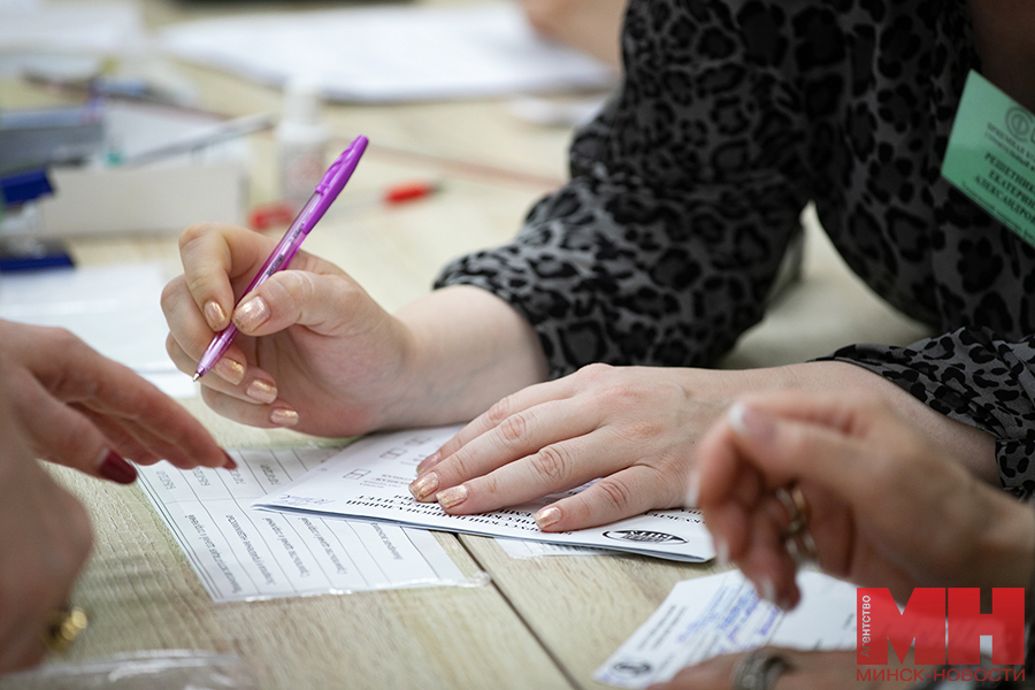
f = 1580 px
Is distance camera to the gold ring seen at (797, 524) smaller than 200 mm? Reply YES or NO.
NO.
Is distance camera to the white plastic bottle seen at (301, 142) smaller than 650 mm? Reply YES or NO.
NO.
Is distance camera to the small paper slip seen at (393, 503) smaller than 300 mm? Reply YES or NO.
NO.
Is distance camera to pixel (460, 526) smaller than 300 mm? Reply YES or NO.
NO.
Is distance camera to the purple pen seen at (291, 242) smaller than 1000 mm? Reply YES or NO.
YES.
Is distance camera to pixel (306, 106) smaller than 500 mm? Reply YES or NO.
NO.
